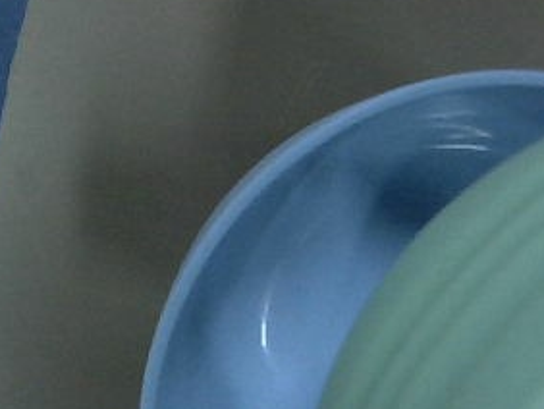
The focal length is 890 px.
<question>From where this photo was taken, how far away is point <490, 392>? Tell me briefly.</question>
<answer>It's about 9.9 centimetres away.</answer>
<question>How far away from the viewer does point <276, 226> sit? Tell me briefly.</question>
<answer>Point <276, 226> sits about 23.5 centimetres away.</answer>
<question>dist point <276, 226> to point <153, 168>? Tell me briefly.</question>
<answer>Close to 3.8 centimetres.</answer>
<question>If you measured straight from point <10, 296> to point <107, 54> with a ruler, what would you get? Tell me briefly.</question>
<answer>They're about 7.1 centimetres apart.</answer>
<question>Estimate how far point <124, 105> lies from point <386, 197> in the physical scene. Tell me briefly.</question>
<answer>Just about 7.5 centimetres.</answer>
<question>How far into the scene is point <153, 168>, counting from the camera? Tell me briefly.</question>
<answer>It's 24.4 centimetres away.</answer>
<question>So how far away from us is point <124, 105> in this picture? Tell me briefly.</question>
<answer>It's 23.8 centimetres away.</answer>
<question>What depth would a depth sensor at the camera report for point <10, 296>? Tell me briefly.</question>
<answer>24.4 centimetres.</answer>
